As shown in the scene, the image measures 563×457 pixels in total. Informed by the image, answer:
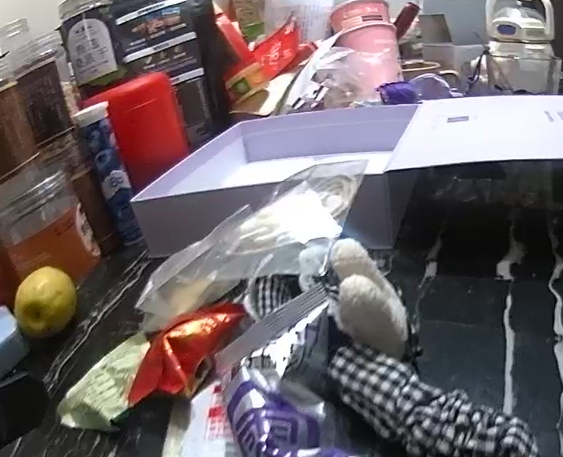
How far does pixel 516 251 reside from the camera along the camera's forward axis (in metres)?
0.282

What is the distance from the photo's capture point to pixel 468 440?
0.446 ft

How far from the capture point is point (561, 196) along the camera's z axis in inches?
13.52

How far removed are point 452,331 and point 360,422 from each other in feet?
0.252

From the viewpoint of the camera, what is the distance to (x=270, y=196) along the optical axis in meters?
0.320

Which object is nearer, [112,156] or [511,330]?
[511,330]

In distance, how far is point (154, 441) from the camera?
21.2cm

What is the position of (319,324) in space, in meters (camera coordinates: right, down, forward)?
(0.016, 0.040, 0.187)

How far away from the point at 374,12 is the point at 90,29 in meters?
0.357

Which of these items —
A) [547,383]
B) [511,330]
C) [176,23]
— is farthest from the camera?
[176,23]

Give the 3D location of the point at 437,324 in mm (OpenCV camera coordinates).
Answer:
(86, 52, 235)

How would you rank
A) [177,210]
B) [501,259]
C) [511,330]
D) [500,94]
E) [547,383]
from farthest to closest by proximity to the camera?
[500,94] > [177,210] > [501,259] > [511,330] > [547,383]

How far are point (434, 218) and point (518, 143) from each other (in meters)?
0.095

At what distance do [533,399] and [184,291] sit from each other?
20.4 cm

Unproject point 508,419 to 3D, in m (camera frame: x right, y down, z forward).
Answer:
(0.081, 0.067, 0.138)

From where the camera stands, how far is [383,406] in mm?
162

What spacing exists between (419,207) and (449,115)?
89mm

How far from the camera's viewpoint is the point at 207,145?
1.631ft

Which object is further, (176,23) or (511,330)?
(176,23)

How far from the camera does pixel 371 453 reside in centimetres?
17.2

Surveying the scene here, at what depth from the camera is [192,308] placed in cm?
27.7

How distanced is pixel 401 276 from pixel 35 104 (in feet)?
1.188

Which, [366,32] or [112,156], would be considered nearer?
[112,156]
